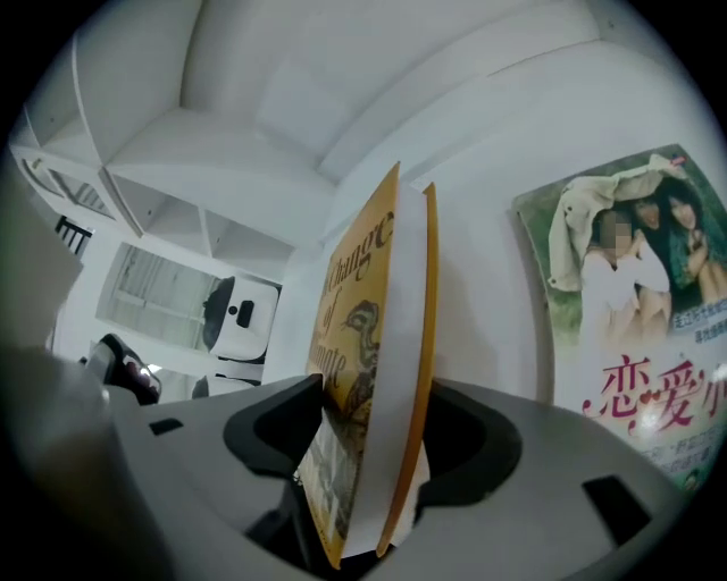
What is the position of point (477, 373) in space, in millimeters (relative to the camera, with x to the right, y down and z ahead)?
(70, 52, 90)

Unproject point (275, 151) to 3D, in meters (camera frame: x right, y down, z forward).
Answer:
(-0.213, -0.332, 0.313)

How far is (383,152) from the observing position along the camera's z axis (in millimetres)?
275

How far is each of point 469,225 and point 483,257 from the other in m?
0.03

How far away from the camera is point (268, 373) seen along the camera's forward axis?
0.43 m

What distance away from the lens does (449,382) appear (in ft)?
0.23

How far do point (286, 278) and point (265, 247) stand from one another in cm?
13.4

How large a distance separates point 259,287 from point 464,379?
1201 millimetres

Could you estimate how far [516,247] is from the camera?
8.9cm

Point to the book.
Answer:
(365, 340)

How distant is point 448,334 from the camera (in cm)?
11.2

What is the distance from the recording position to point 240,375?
3.253 ft

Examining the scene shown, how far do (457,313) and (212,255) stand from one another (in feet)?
1.97

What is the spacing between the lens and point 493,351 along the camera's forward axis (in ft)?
0.29

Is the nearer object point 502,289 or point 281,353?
point 502,289

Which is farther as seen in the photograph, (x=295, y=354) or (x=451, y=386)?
(x=295, y=354)

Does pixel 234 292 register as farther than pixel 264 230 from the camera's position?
Yes

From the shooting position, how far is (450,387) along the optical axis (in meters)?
0.07
